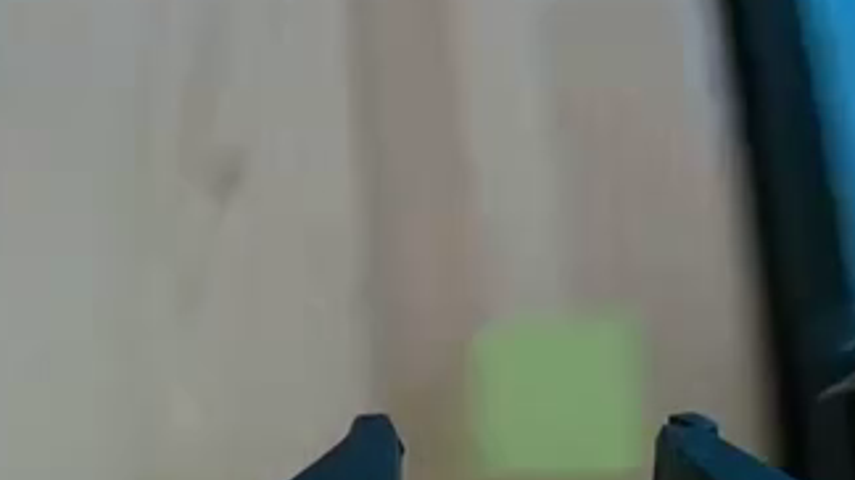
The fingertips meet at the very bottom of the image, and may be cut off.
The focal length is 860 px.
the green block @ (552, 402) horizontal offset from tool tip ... 1.1 cm to the right.
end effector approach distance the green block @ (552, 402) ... 5.1 cm.
